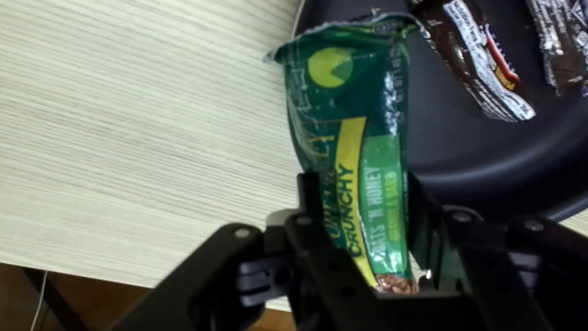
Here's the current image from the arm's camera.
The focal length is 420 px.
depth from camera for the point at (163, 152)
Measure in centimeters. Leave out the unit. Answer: 30.5
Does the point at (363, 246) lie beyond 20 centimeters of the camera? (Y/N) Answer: N
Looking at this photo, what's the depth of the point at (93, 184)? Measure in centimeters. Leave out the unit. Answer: 31.2
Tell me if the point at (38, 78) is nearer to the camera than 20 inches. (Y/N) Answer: Y
